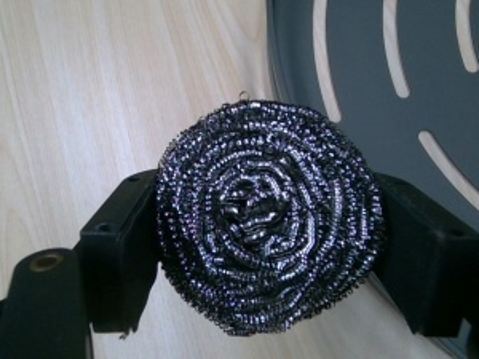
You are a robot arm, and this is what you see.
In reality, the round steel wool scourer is 4.8 centimeters wide.
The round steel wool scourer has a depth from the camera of 6.8 centimeters.
